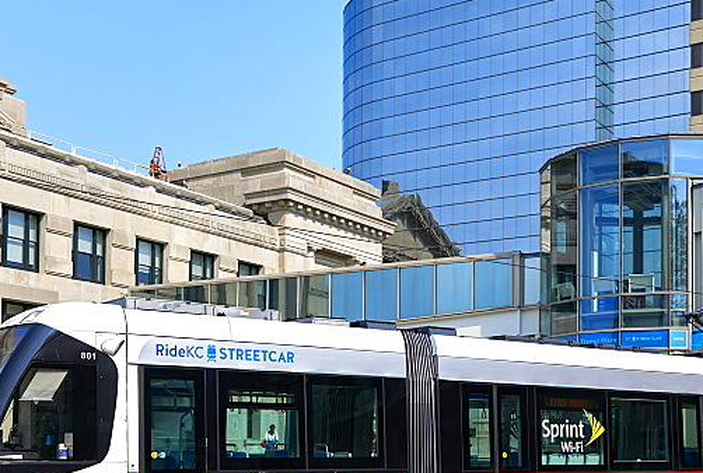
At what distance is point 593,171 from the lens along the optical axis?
132 feet

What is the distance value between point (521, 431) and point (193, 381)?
6.15 metres

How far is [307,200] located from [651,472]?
32.4m

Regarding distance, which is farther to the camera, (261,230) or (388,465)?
(261,230)

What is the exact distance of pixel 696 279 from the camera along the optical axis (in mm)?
37080

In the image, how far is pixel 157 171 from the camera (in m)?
55.0

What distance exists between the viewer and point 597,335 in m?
39.2

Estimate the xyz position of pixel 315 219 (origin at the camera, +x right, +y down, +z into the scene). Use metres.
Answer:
(-1.57, -0.77, 54.51)

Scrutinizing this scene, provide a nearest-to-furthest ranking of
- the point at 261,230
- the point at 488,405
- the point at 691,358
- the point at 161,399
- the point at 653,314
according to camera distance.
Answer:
1. the point at 161,399
2. the point at 488,405
3. the point at 691,358
4. the point at 653,314
5. the point at 261,230

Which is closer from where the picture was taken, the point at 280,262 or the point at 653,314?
the point at 653,314

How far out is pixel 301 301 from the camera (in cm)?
4483

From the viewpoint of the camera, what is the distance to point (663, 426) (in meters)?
22.5

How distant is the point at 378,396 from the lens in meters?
18.3

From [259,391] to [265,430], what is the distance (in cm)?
53

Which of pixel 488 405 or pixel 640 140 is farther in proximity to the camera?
pixel 640 140

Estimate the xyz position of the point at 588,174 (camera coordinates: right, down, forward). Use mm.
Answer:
(7617, -2007, 40325)

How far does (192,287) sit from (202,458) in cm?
3077

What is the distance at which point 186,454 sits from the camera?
16.2 m

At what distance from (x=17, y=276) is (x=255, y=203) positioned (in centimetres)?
1354

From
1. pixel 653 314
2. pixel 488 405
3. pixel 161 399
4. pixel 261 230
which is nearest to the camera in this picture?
pixel 161 399

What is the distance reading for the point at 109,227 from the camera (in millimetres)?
45518

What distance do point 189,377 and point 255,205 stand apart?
120 feet

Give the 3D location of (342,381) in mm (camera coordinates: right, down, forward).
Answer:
(-134, 2072, 17943)
